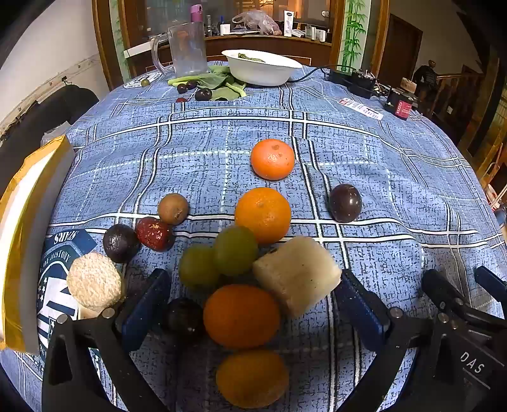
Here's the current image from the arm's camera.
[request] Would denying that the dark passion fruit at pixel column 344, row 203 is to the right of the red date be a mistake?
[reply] yes
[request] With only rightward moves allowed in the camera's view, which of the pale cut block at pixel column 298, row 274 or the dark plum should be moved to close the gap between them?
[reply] the dark plum
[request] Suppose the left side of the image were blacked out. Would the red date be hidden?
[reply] yes
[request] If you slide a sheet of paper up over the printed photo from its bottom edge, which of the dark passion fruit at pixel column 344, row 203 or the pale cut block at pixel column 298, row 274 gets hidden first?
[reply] the pale cut block
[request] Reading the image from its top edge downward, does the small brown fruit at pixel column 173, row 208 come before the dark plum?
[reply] yes
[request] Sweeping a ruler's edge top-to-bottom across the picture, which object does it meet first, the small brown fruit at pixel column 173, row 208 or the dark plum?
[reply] the small brown fruit
